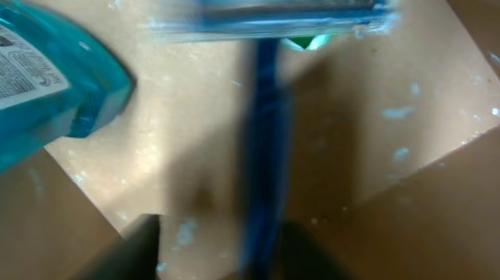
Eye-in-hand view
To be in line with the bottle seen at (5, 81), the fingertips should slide 6.2 cm left.
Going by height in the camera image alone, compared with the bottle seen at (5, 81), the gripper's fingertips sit lower.
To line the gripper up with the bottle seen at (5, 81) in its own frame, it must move 3.8 cm up.
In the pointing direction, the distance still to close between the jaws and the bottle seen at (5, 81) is 2.1 cm.
